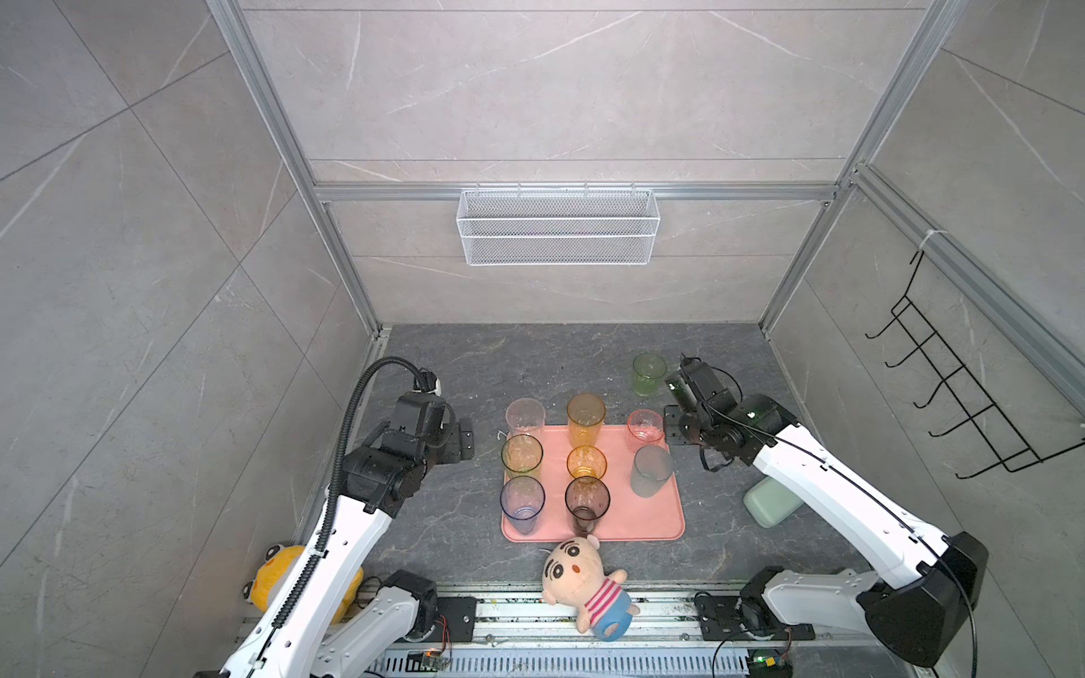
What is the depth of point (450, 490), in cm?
91.1
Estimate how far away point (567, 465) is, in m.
0.84
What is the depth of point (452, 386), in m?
1.10
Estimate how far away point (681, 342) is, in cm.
120.0
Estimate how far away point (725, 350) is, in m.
1.18
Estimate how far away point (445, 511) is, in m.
0.88
